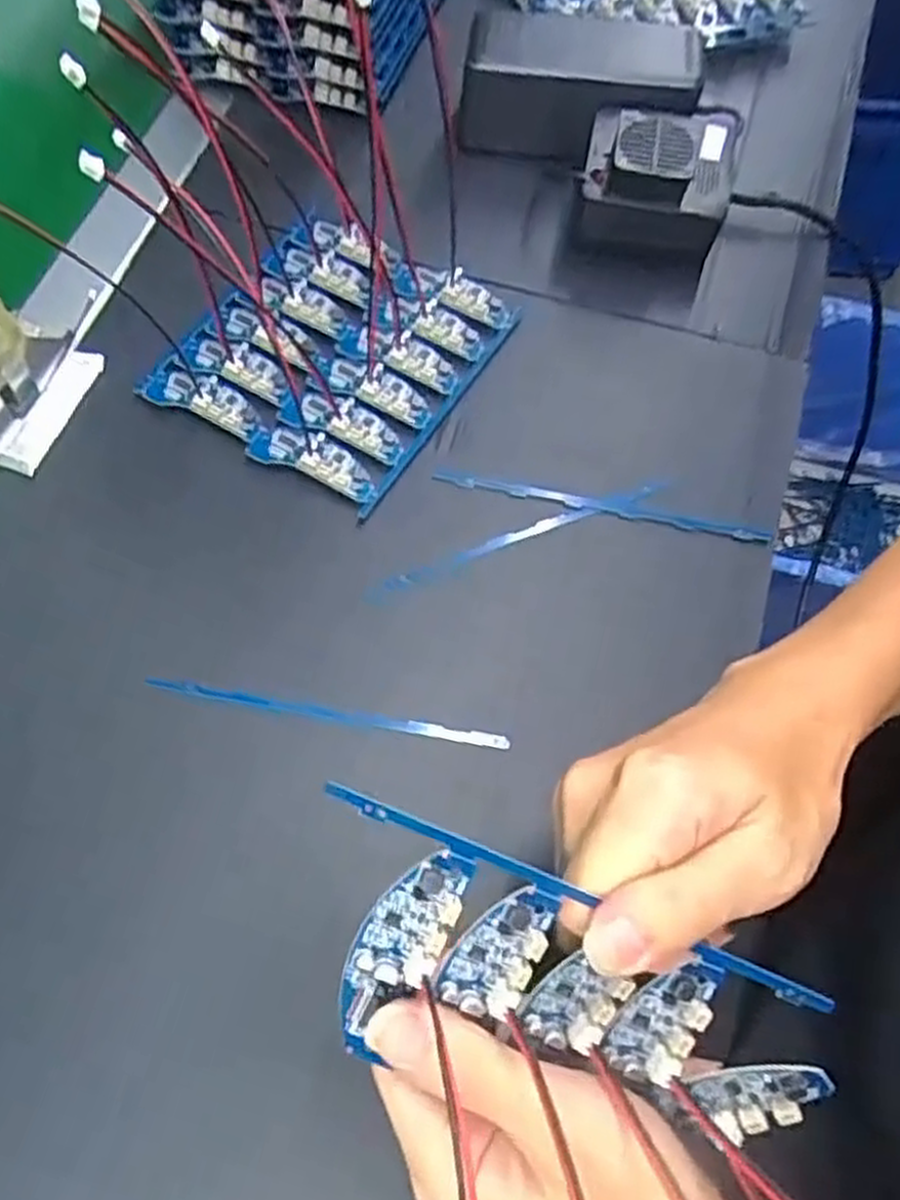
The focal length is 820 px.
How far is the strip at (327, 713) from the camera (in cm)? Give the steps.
Opposite edges: (145, 684), (512, 746)
Real size ≈ 15.9 cm
Apparent size = √((512 - 145)² + (746 - 684)²) = 372 px
Distance from the camera = focal length × real size / apparent size = 820 × 15.9 / 372 = 35.0 cm
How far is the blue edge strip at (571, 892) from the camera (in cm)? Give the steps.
Opposite edges: (326, 789), (831, 1011)
Real size ≈ 15.1 cm
Apparent size = √((831 - 326)² + (1011 - 789)²) = 552 px
Distance from the camera = focal length × real size / apparent size = 820 × 15.1 / 552 = 22.4 cm
